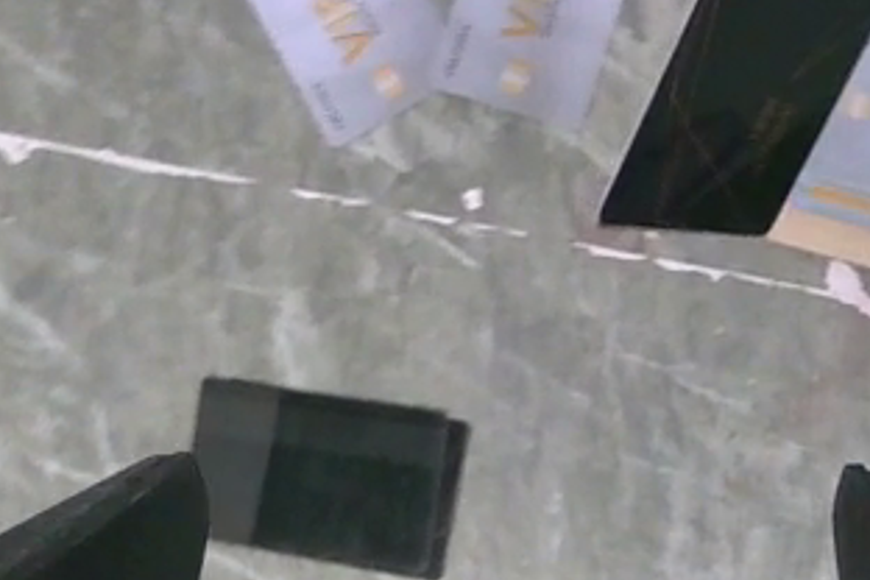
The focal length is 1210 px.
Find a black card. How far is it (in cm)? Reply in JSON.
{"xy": [336, 469], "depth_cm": 40.4}
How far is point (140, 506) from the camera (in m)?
0.126
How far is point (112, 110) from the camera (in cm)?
41.6
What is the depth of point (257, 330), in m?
0.410
